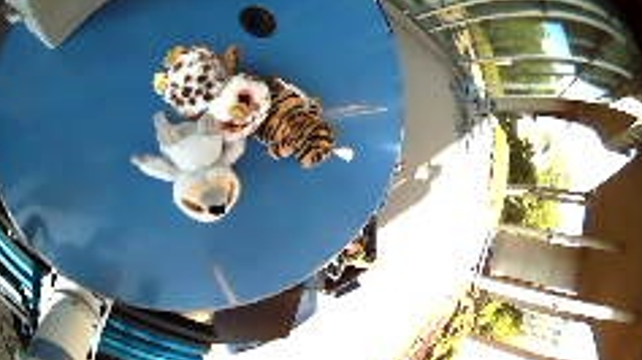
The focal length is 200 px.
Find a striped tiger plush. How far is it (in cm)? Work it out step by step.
Position in the image: (296, 128)
Edge pixels: (290, 155), (317, 102)
Size in the image = sqrt((317 - 290)^2 + (155 - 102)^2) = 59 px
True size: about 9.8 cm
Depth = focal length * true size / size in the image = 200 * 9.8 / 59 = 33.2 cm
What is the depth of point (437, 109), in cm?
266.4
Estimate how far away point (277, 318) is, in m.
0.741
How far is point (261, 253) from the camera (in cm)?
36.9
